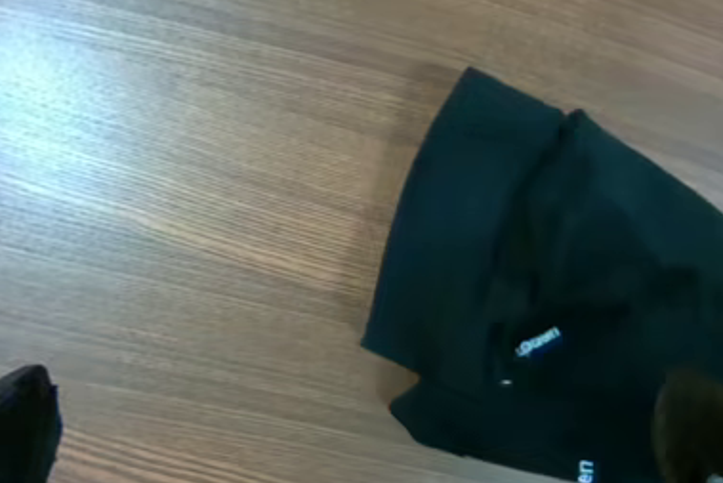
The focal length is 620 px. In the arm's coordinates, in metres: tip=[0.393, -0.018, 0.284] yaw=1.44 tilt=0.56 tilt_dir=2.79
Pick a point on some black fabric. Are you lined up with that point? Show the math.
Black fabric: at (557, 247)
Going straight down, the gripper lands at: (295, 273)
Error right in the picture ≈ 0.158 m
Error up in the picture ≈ 0.017 m
Picture right, in the arm's axes = (cos(yaw), sin(yaw)) = (cos(1.44), sin(1.44)) = (0.130, 0.991)
Picture up, in the arm's axes = (-sin(yaw), cos(yaw)) = (-0.991, 0.130)
Move = error right × picture right + error up × picture up = 0.158 × (0.130, 0.991) + 0.017 × (-0.991, 0.130) = (0.004, 0.159) m
Target = tip + move = (0.393, -0.018) + (0.004, 0.159) = (0.397, 0.141) m
Length of the move = √(0.004² + 0.159²) = 0.159 m
Lined up (within 0.02 m)? 0.159 ≥ 0.02, so no
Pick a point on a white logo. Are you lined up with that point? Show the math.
White logo: at (548, 336)
Going straight down, the gripper lands at: (295, 273)
Error right in the picture ≈ 0.154 m
Error up in the picture ≈ -0.038 m
Picture right, in the arm's axes = (cos(yaw), sin(yaw)) = (cos(1.44), sin(1.44)) = (0.130, 0.991)
Picture up, in the arm's axes = (-sin(yaw), cos(yaw)) = (-0.991, 0.130)
Move = error right × picture right + error up × picture up = 0.154 × (0.130, 0.991) + (-0.038) × (-0.991, 0.130) = (0.058, 0.148) m
Target = tip + move = (0.393, -0.018) + (0.058, 0.148) = (0.451, 0.130) m
Length of the move = √(0.058² + 0.148²) = 0.159 m
Lined up (within 0.02 m)? 0.159 ≥ 0.02, so no
